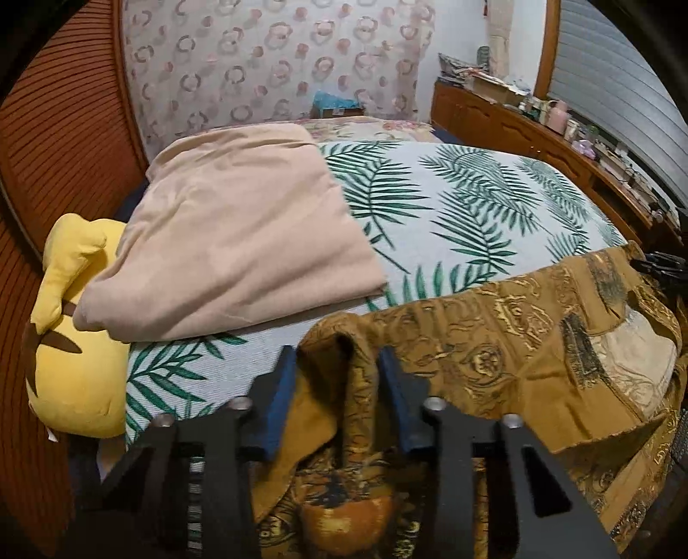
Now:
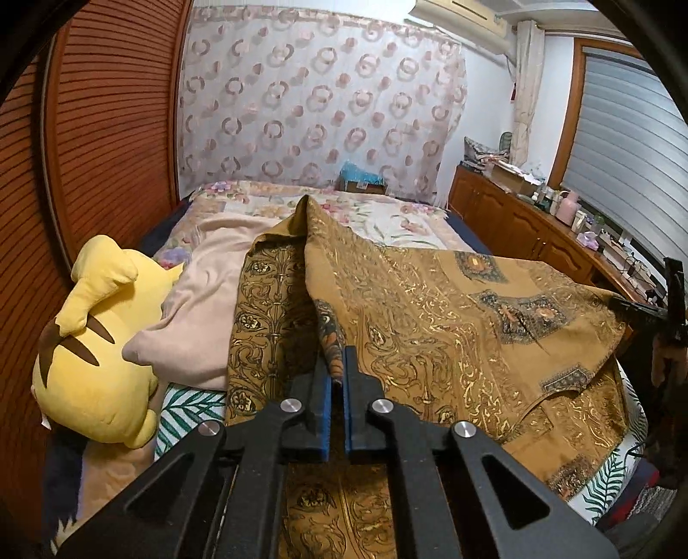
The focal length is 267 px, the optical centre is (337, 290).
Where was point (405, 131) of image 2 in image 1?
[375, 54]
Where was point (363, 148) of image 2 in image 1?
[333, 75]
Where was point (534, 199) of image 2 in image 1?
[522, 109]
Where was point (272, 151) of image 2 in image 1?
[238, 96]
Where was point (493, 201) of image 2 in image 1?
[478, 112]
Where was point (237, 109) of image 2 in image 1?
[193, 65]
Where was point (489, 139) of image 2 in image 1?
[465, 55]
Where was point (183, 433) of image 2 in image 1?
[152, 410]
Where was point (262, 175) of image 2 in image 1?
[231, 122]
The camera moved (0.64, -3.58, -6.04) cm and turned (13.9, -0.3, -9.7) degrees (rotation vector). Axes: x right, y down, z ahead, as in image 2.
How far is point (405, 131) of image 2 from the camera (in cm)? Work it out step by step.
In image 1: (375, 54)
Lens distortion: too large to triangulate
Depth by eye ~ 176.4 cm
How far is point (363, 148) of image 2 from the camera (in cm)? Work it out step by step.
In image 1: (333, 75)
Lens distortion: too large to triangulate
Depth by eye ~ 182.8 cm
